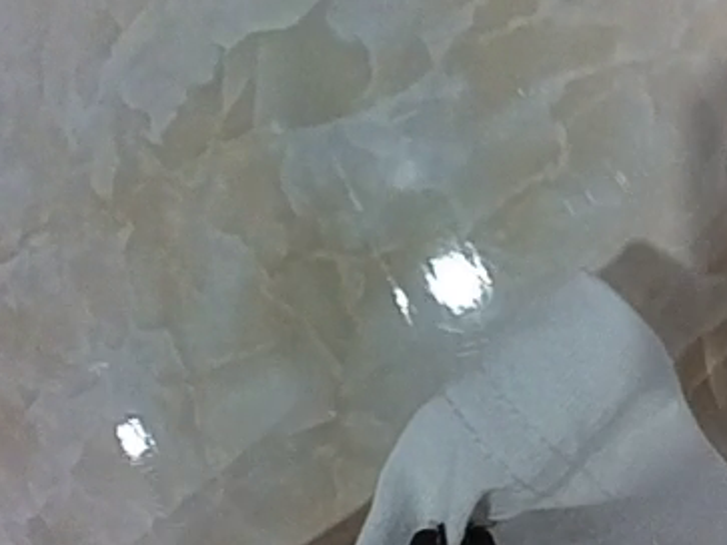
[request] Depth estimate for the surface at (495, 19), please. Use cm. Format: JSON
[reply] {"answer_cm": 12.8}
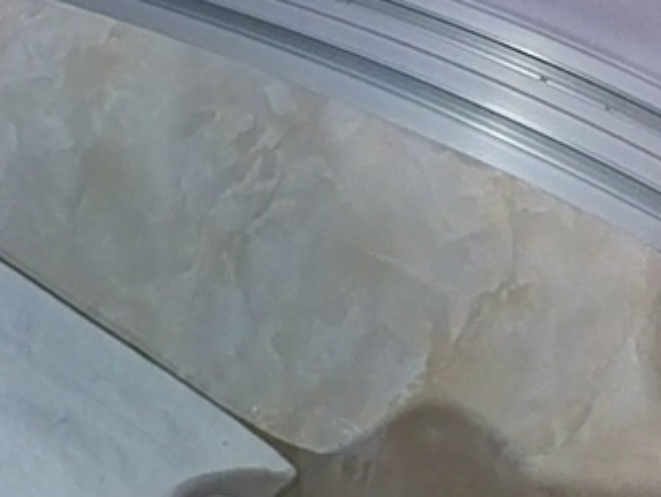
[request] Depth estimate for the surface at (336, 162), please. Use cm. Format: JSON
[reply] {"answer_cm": 20.0}
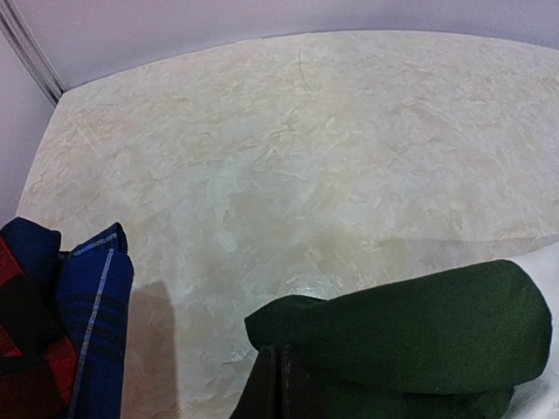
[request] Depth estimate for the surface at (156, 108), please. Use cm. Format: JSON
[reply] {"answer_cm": 36.2}
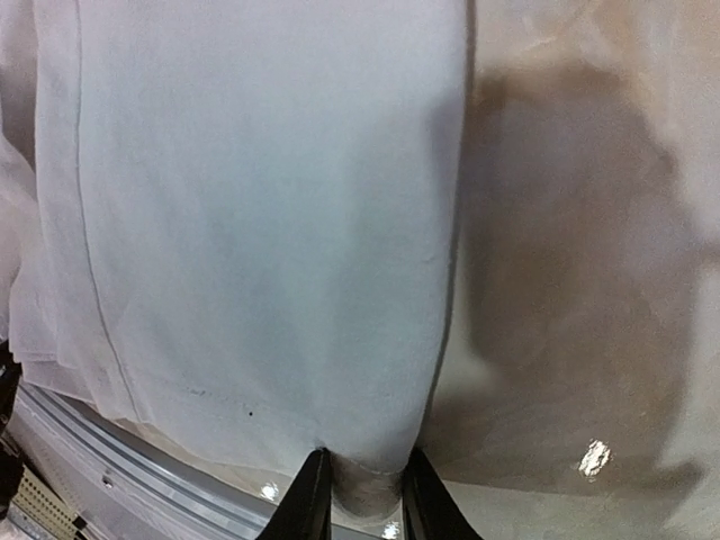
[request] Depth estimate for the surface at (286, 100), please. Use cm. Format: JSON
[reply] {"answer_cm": 6.4}
